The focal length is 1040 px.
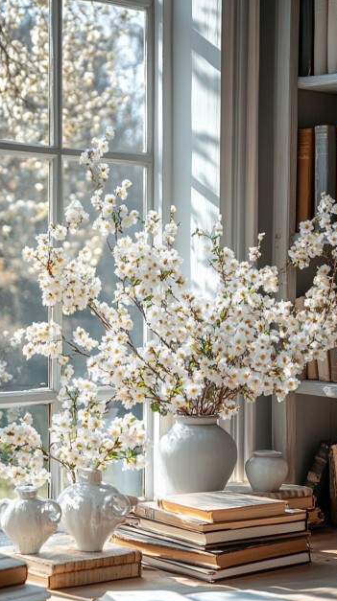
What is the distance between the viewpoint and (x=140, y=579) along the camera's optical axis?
2259 millimetres

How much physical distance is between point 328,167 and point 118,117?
0.60 meters

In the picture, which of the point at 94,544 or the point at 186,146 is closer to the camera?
the point at 94,544

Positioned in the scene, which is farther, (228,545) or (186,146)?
(186,146)

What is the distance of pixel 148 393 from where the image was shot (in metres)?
2.52

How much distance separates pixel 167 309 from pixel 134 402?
0.24 meters

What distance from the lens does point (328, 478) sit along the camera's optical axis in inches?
115

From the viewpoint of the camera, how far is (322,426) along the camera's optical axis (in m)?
2.94

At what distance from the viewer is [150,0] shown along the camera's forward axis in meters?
2.97

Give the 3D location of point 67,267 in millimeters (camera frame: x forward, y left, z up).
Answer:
(2480, 239, 77)

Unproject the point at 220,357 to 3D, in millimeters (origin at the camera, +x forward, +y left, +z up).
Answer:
(2467, -123, -134)

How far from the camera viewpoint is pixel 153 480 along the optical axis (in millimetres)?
2931

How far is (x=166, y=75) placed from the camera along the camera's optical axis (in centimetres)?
296

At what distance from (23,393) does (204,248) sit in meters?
0.60

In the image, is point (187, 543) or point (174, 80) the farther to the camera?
point (174, 80)

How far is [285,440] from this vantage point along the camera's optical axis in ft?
9.29

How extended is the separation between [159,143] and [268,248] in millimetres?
428

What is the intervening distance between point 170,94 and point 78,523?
1.31 meters

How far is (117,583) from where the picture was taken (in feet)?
7.29

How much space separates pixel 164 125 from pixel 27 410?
35.2 inches

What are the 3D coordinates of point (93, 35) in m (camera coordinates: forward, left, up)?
(2.83, 0.20, 0.72)
